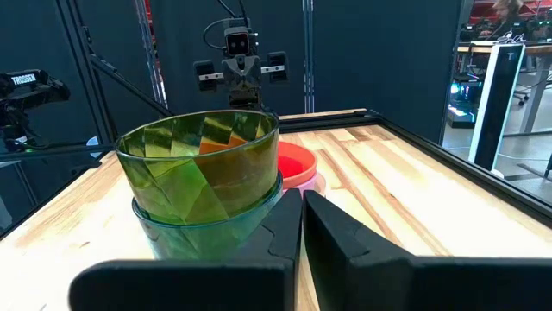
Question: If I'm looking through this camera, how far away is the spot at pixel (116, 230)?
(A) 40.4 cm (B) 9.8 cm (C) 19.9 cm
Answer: A

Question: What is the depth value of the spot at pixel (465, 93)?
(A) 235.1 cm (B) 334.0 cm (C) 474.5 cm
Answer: B

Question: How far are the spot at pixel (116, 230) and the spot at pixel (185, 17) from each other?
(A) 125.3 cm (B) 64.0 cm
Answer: A

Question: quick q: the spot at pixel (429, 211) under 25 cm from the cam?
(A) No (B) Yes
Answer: A

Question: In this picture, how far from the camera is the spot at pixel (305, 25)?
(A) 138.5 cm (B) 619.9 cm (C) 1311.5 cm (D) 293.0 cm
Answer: A

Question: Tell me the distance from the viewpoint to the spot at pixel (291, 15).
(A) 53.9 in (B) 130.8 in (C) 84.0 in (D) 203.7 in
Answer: A

